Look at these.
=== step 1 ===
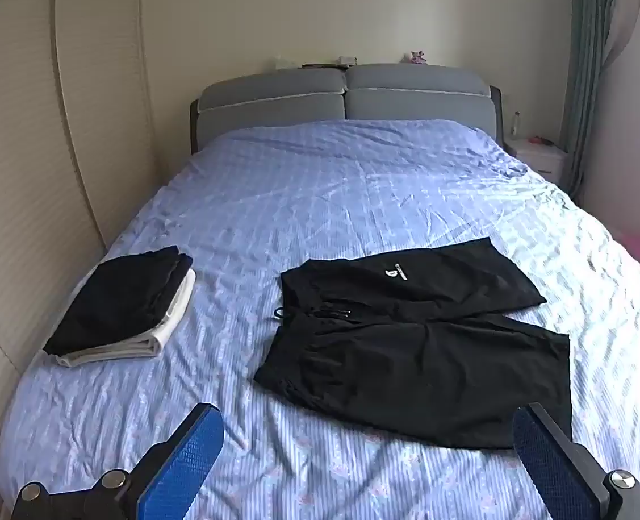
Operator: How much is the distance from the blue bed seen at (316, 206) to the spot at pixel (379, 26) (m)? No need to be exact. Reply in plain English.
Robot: They're about 1.6 meters apart.
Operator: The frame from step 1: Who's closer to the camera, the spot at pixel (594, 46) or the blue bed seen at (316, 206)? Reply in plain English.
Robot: The blue bed seen at (316, 206) is closer to the camera.
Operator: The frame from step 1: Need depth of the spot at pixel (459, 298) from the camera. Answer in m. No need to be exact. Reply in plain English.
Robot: That's 0.6 meters.
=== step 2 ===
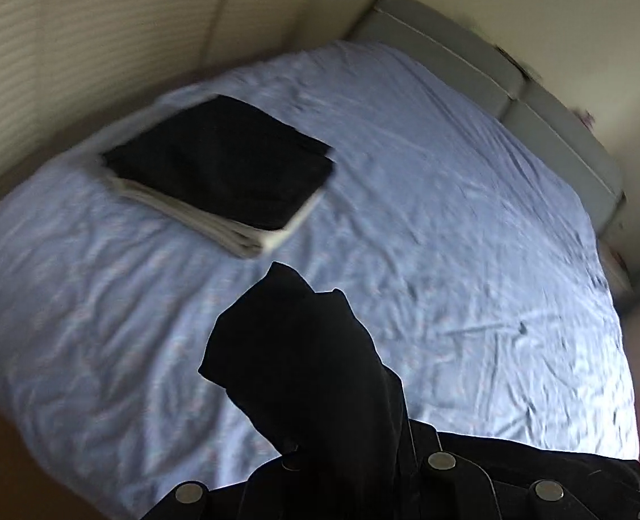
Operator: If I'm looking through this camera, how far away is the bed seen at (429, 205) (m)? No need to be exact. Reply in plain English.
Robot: Roughly 0.8 meters from the viewpoint.
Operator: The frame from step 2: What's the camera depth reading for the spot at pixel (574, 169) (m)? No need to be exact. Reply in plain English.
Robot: Its depth is about 1.5 meters.
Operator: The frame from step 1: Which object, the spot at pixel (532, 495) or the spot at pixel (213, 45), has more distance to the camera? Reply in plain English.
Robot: The spot at pixel (213, 45) lies farther out.
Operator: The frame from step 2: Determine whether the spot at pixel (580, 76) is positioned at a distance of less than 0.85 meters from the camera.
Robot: No
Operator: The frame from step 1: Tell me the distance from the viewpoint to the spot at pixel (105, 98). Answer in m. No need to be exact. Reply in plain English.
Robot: Looks like 1.6 meters.
